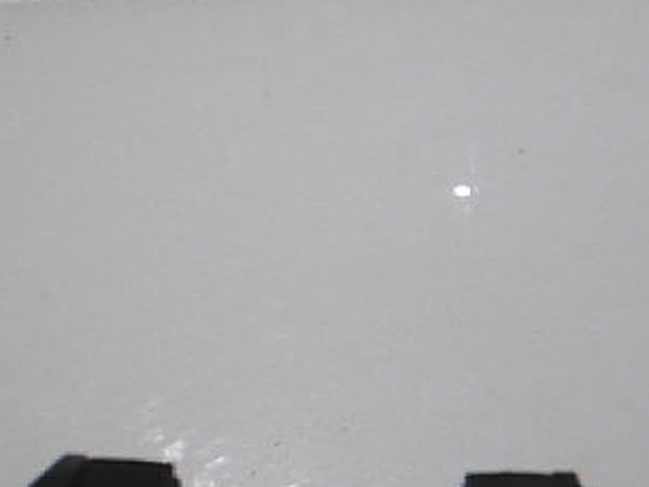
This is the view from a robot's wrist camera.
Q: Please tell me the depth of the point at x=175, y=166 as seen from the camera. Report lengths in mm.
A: Approx. 621 millimeters
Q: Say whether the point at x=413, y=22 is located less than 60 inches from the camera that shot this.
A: Yes
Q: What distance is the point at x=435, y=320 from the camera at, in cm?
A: Approx. 50.4 centimeters
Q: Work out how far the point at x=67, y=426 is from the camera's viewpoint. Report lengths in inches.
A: Approx. 18.4 inches
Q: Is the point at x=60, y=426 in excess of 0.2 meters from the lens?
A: Yes
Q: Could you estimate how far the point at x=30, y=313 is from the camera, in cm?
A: Approx. 52.8 centimeters
